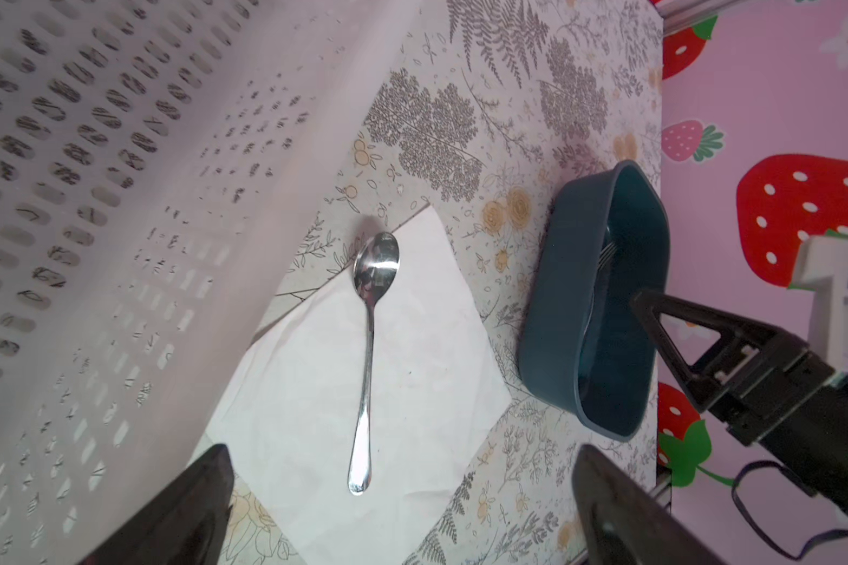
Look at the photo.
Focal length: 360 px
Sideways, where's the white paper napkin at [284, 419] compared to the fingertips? Left by 6.8 centimetres
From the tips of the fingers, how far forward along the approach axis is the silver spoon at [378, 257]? 14.8 centimetres
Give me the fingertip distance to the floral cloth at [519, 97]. 34.6 centimetres
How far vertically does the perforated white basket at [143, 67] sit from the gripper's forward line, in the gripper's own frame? Up by 8.5 centimetres
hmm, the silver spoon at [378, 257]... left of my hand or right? Left
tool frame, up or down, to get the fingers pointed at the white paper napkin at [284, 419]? Down
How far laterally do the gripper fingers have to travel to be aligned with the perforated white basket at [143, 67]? Left by 12.4 centimetres
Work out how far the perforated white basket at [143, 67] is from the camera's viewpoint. 17.6 centimetres
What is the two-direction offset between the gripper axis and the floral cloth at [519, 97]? Right by 11.7 centimetres and up by 5.9 centimetres
